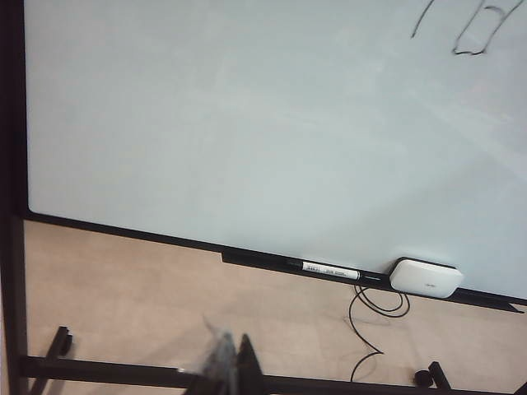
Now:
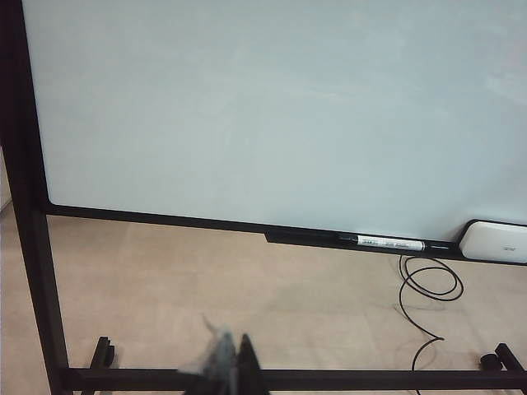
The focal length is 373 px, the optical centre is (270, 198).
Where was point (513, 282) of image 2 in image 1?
[455, 305]
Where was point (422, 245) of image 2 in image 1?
[358, 275]
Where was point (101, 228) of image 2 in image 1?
hidden
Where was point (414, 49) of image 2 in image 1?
[360, 117]
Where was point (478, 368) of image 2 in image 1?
[412, 383]
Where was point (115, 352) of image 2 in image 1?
[72, 342]
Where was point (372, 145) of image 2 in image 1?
[320, 188]
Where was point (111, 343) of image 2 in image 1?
[69, 333]
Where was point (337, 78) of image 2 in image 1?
[294, 132]
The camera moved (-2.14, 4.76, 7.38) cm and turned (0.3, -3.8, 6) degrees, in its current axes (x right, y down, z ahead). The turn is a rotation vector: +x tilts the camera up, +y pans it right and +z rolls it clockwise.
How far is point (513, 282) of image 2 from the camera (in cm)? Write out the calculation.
Same point in image 1: (455, 305)
Lens distortion: small
Without the rotation = (455, 305) rotated by (-0.3, 3.8, -6) degrees = (498, 289)
Shift in x = 498 - 513 = -15 px
Pixels from centre = 498 - 270 = 228 px
Depth = (focal length * move right - pixels from centre * move ahead) / shift = (373 * (-2.14) - 228 * 7.38) / (-15) = (-798.22 - 1682.64) / (-15) = -2480.86 / (-15) = 165.4 cm
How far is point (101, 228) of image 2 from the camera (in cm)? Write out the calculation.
Same point in image 1: hidden, so can't triangulate
Estimated depth ~ 148.6 cm
